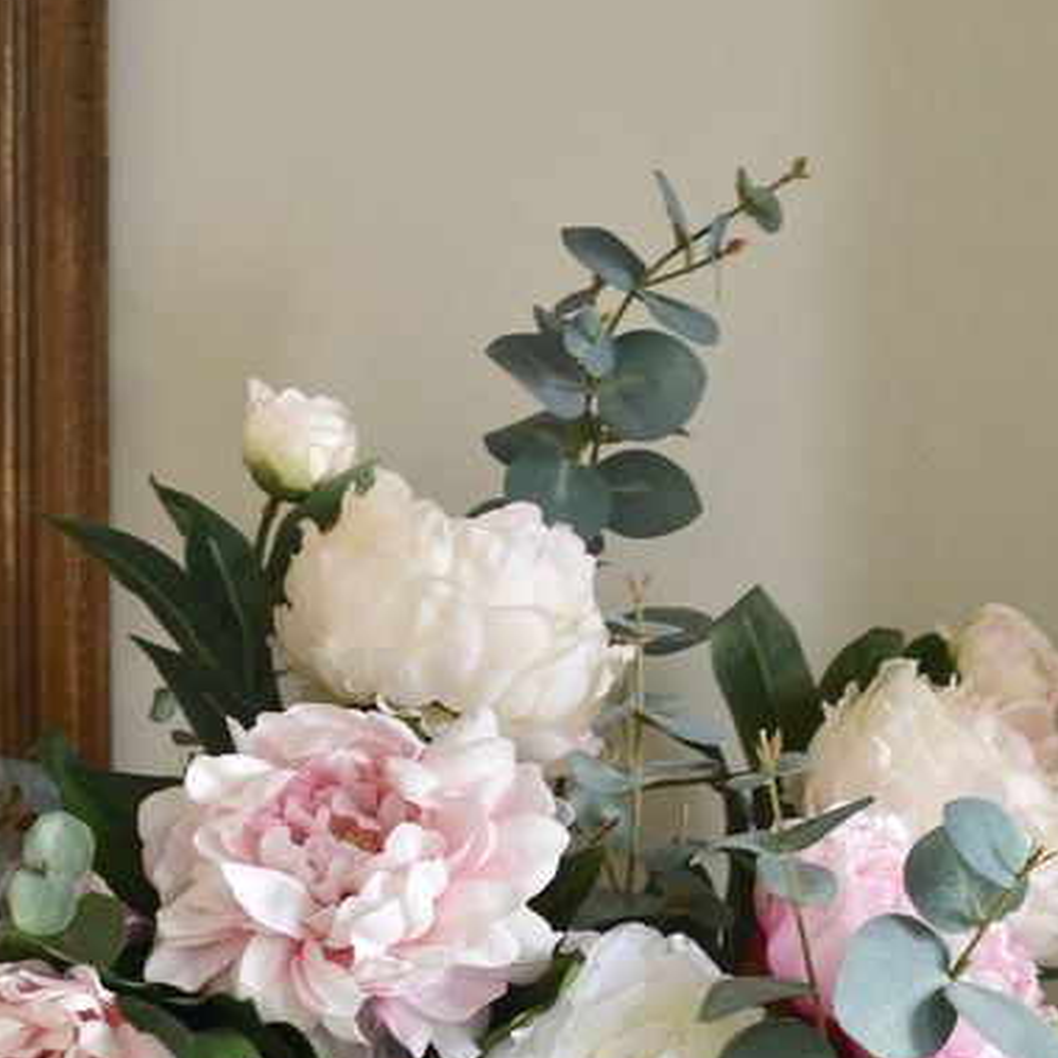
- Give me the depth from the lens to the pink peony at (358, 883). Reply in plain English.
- It's roughly 1.24 m from the lens.
